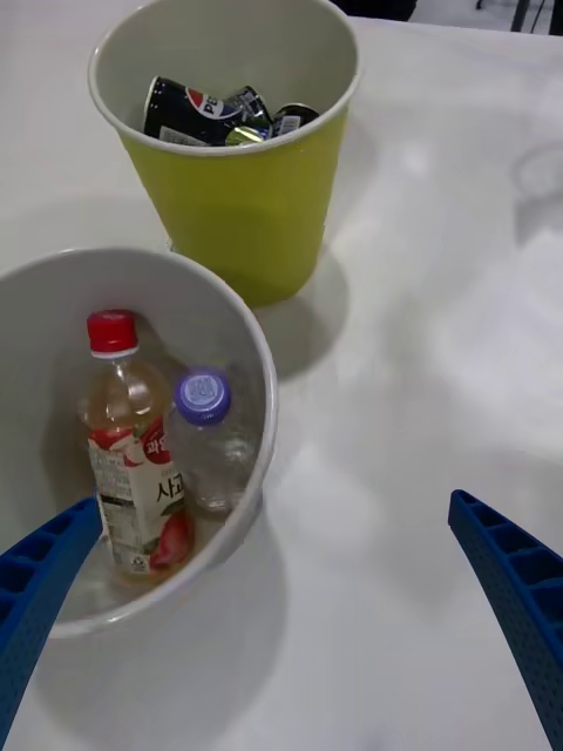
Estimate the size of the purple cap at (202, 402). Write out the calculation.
Physical span ~ 3.2 cm
Opposite edges: (202, 369), (202, 425)
Span in the image = 425 - 369 = 56 px
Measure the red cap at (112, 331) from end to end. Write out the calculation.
Physical span ~ 3.0 cm
Opposite edges: (88, 335), (134, 328)
Span in the image = sqrt((134 - 88)**2 + (335 - 328)**2) = 47 px
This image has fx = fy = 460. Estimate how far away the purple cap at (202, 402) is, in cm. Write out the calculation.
Depth = focal length * physical span / span in the image = 460 * 3.2 / 56 = 26.3 cm
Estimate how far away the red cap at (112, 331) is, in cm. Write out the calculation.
Depth = focal length * physical span / span in the image = 460 * 3.0 / 47 = 29.4 cm
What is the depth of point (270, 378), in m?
0.233
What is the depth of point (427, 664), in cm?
37.3
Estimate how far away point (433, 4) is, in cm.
174.8
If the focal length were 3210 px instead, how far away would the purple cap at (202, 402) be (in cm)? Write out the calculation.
Depth = focal length * physical span / span in the image = 3210 * 3.2 / 56 = 183.4 cm
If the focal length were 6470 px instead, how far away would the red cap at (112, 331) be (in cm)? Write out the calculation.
Depth = focal length * physical span / span in the image = 6470 * 3.0 / 47 = 413.0 cm
